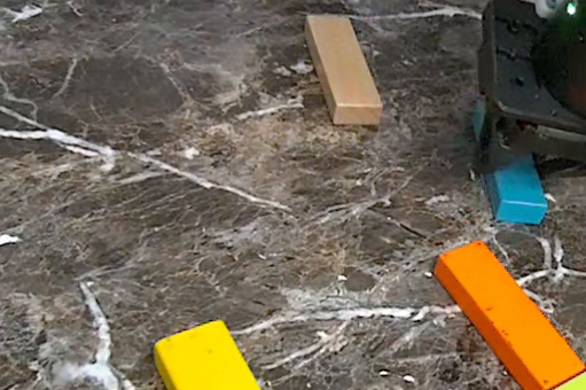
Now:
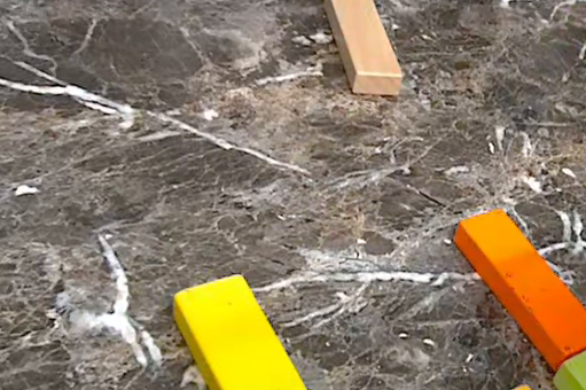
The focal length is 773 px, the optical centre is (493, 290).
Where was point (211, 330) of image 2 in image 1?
[192, 376]
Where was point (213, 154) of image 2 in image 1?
[195, 194]
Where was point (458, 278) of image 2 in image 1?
[438, 311]
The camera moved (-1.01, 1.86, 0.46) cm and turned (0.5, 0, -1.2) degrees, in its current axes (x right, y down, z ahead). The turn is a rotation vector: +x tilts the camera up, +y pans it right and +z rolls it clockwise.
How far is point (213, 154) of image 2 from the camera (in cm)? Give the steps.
Match in image 1: (195, 194)
Lens distortion: small, but non-square pixels can throw off triangulation
Estimated depth ≈ 39.5 cm
